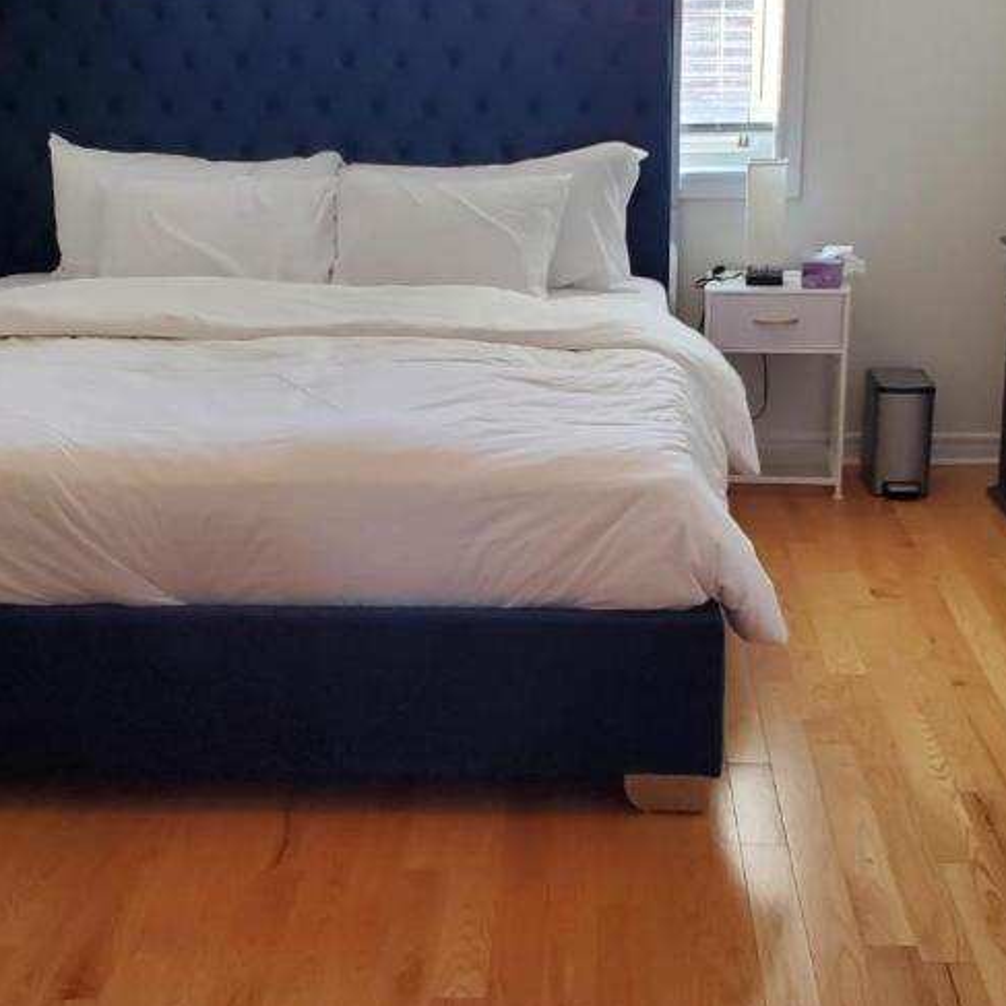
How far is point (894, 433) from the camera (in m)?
4.430
